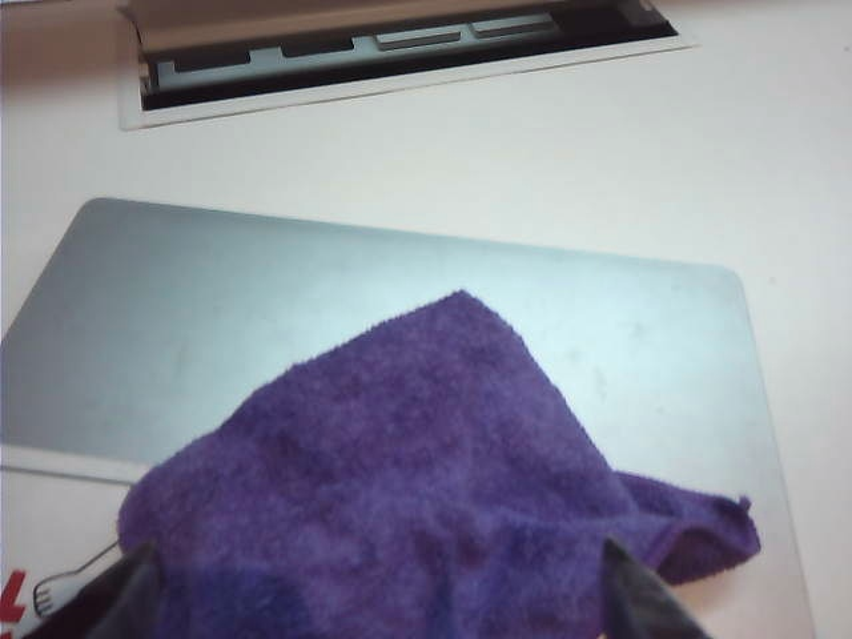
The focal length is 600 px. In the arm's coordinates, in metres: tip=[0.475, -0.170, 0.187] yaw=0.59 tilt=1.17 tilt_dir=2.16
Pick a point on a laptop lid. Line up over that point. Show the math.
Laptop lid: at (200, 320)
Where the gripper would land: below the image
Offset right in the image ≈ -0.095 m
Offset up in the image ≈ 0.136 m
Image right, in the arm's axes = (cos(yaw), sin(yaw)) = (cos(0.59), sin(0.59)) = (0.831, 0.556)
Image up, in the arm's axes = (-sin(yaw), cos(yaw)) = (-0.556, 0.831)
Move = offset right × image right + offset up × image up = -0.095 × (0.831, 0.556) + 0.136 × (-0.556, 0.831) = (-0.155, 0.060) m
Goal = tip + move = (0.475, -0.170) + (-0.155, 0.060) = (0.320, -0.110) m
Length of the move = √((-0.155)² + 0.060²) = 0.166 m
Lined up already (within 0.02 m)? 0.166 ≥ 0.02, so no
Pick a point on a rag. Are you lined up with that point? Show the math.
Rag: at (426, 493)
Where the gripper would land: below the image
Offset right in the image ≈ 0.007 m
Offset up in the image ≈ 0.043 m
Image right, in the arm's axes = (cos(yaw), sin(yaw)) = (cos(0.59), sin(0.59)) = (0.831, 0.556)
Image up, in the arm's axes = (-sin(yaw), cos(yaw)) = (-0.556, 0.831)
Move = offset right × image right + offset up × image up = 0.007 × (0.831, 0.556) + 0.043 × (-0.556, 0.831) = (-0.018, 0.040) m
Goal = tip + move = (0.475, -0.170) + (-0.018, 0.040) = (0.457, -0.130) m
Length of the move = √((-0.018)² + 0.040²) = 0.044 m
Lined up (within 0.02 m)? 0.044 ≥ 0.02, so no
